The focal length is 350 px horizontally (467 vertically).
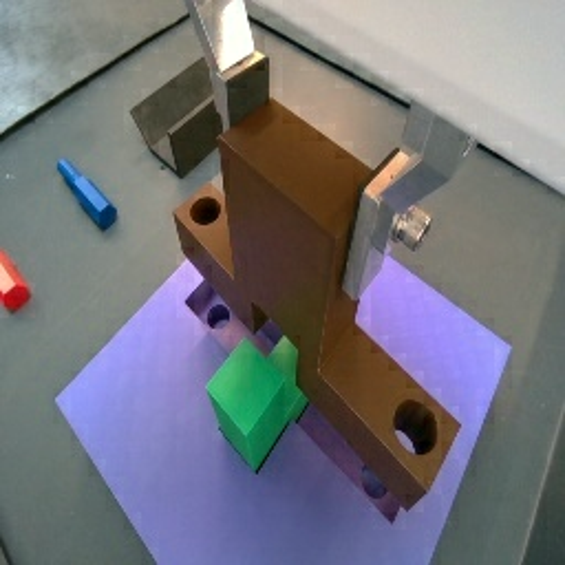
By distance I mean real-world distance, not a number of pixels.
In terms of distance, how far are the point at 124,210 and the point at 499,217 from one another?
41.4 centimetres

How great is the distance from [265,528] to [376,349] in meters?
0.10

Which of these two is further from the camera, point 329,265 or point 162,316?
point 162,316

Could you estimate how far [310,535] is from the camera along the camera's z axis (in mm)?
196

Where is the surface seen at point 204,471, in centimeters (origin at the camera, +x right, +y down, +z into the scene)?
(-4.4, 8.6, 21.2)

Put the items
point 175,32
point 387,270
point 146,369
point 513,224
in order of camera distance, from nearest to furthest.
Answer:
point 146,369, point 387,270, point 513,224, point 175,32

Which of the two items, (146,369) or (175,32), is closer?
(146,369)

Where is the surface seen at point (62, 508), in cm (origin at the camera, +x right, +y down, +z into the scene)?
(-15.8, 12.5, 25.4)

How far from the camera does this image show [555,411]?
277mm

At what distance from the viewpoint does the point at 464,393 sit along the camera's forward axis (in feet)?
0.76

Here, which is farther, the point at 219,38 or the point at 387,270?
the point at 387,270

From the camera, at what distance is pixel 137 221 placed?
38.1 cm

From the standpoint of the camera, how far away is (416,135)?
0.309 feet

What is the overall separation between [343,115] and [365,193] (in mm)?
379

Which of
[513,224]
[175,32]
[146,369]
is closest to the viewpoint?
[146,369]

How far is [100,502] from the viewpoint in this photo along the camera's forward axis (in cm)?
25.6

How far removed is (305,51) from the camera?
1.742 ft

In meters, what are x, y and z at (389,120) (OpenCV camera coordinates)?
(0.149, -0.162, 0.451)

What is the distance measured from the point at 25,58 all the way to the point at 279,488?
53.1 centimetres

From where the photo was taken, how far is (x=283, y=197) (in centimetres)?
13.3

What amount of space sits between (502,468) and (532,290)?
145mm

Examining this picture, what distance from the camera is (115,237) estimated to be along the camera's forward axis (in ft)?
1.22

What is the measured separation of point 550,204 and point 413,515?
0.33 metres
